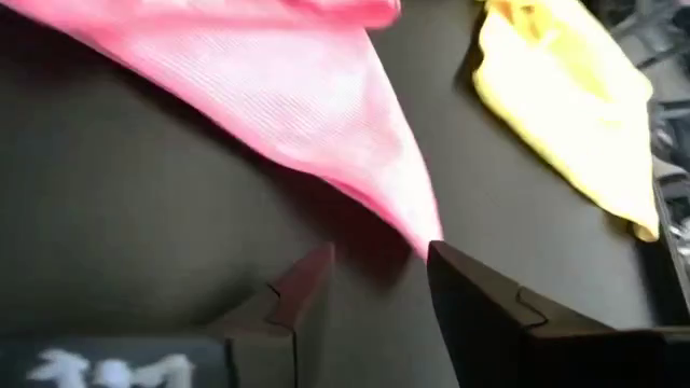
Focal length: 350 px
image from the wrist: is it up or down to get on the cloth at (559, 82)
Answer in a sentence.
Pointing the TCP at the cloth at (559, 82) means moving it in the image up.
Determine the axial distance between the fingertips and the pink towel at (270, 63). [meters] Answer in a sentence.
The axial distance from the jaws to the pink towel at (270, 63) is 0.069 m.
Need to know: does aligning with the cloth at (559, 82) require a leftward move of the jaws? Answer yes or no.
No
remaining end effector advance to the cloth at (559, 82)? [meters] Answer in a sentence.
To be level with the cloth at (559, 82), the gripper must still advance 0.253 m.
